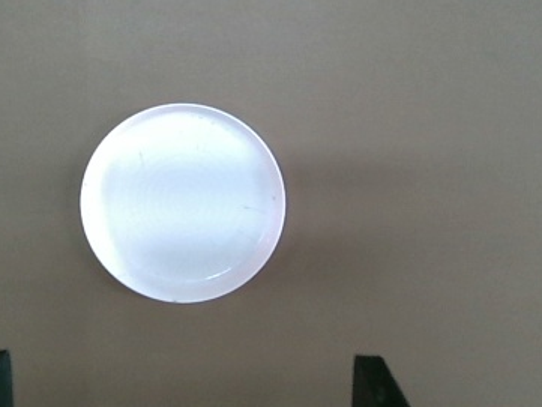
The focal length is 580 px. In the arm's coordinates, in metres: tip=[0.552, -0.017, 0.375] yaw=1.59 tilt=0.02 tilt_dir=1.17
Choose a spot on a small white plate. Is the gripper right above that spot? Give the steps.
Small white plate: pixel (183, 191)
Going straight down, the gripper lands at: (203, 172)
Gap right in the image: about -0.018 m
Gap up in the image: about -0.019 m
Image right, in the arm's axes = (cos(yaw), sin(yaw)) = (cos(1.59), sin(1.59)) = (-0.019, 1.000)
Image up, in the arm's axes = (-sin(yaw), cos(yaw)) = (-1.000, -0.019)
Move = gap right * image right + gap up * image up = -0.018 * (-0.019, 1.000) + (-0.019) * (-1.000, -0.019) = (0.019, -0.018) m
Target = tip + move = (0.552, -0.017) + (0.019, -0.018) = (0.571, -0.035) m
Distance to move = sqrt(0.019^2 + (-0.018)^2) = 0.026 m
Lined up (within 0.02 m)? 0.026 >= 0.02, so no
